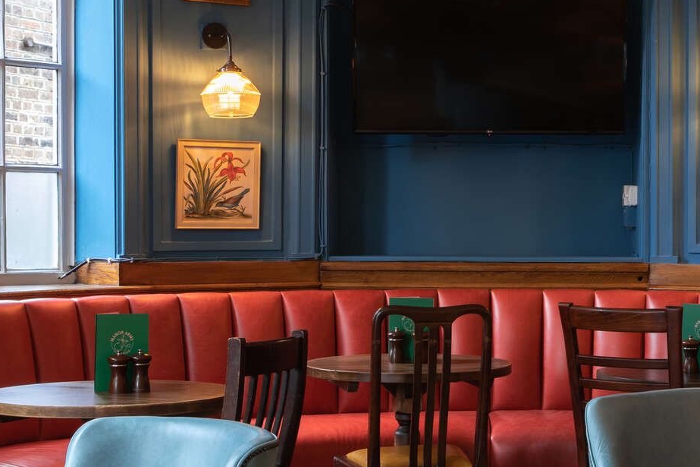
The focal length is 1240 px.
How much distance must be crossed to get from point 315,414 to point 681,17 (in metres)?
2.51

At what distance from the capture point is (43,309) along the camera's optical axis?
513 centimetres

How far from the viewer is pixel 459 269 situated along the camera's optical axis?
19.2 feet

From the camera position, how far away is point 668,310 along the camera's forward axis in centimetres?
369

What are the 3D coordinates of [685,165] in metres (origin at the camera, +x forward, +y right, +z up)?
(5.77, 1.59, 0.32)

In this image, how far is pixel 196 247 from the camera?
19.0ft

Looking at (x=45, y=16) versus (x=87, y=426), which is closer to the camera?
(x=87, y=426)

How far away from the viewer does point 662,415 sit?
2646 mm

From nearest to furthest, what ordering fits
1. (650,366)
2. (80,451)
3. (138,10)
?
(80,451), (650,366), (138,10)

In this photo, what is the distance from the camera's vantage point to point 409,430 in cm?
440

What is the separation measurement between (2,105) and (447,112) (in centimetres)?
202

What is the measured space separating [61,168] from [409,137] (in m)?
1.67

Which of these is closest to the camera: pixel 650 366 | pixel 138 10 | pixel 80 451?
pixel 80 451

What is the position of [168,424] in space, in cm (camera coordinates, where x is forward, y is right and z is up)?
(251, -35, -37)

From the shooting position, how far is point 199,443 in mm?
2428

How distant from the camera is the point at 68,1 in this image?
5.87 m

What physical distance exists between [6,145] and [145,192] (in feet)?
2.06

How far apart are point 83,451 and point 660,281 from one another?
3763 mm

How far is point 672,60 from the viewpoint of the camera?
18.9 ft

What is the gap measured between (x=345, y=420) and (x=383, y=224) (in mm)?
1456

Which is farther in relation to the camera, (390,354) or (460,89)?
(460,89)

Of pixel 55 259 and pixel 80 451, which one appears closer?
pixel 80 451

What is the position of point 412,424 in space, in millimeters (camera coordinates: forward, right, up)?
(3845, 196, -590)
